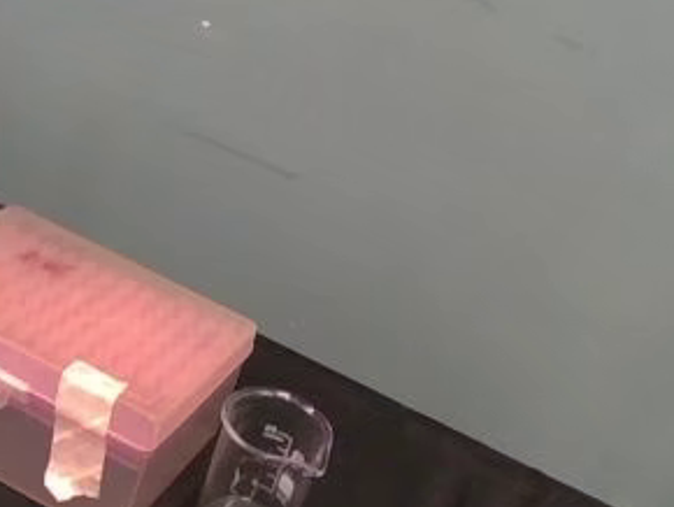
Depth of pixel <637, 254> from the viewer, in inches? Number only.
26.0
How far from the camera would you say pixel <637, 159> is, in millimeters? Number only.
640
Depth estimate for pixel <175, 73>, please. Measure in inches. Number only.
28.8
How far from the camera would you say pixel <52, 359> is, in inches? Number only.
11.6
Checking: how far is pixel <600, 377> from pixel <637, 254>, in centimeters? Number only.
10.3
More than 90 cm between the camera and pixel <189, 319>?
no
